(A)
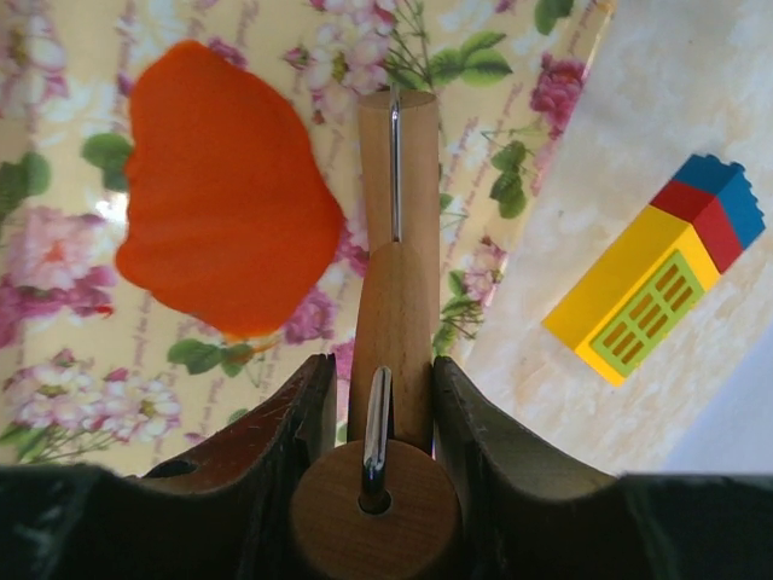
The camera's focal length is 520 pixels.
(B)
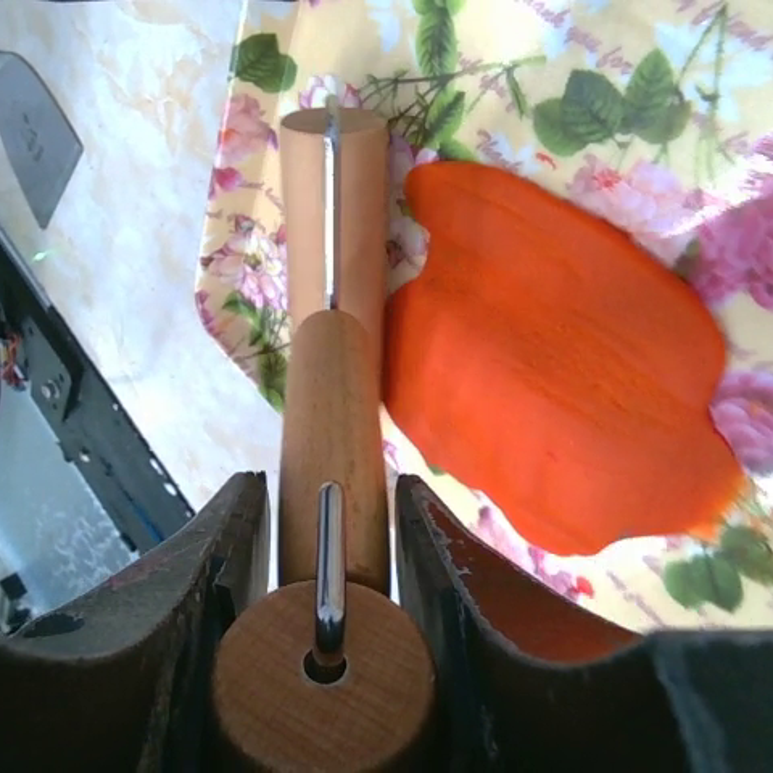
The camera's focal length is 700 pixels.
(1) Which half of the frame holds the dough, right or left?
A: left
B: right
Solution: B
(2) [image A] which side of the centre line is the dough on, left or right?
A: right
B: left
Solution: B
